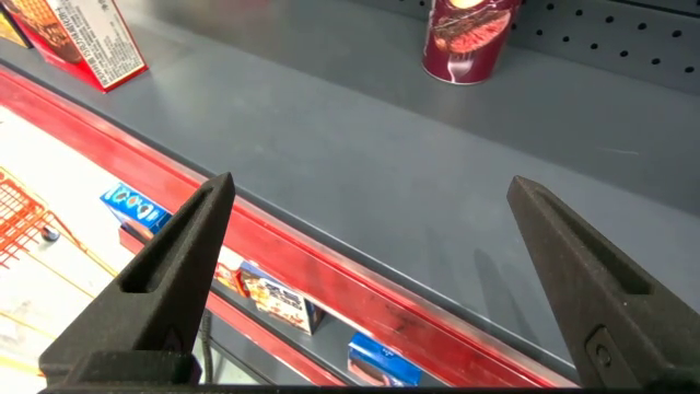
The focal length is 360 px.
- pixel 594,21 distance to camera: 342 millimeters.
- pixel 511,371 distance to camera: 198 millimeters.
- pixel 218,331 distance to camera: 887 millimeters.
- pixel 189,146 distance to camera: 294 millimeters.
